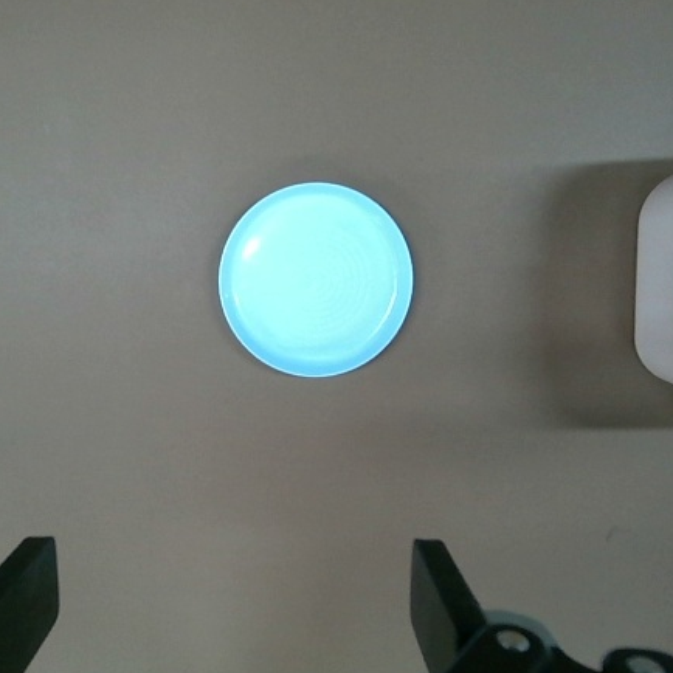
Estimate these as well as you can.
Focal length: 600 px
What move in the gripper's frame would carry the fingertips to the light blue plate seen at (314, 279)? 0.051 m to the right; 0.089 m up; 0.435 m forward
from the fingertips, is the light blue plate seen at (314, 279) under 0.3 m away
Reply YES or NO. NO
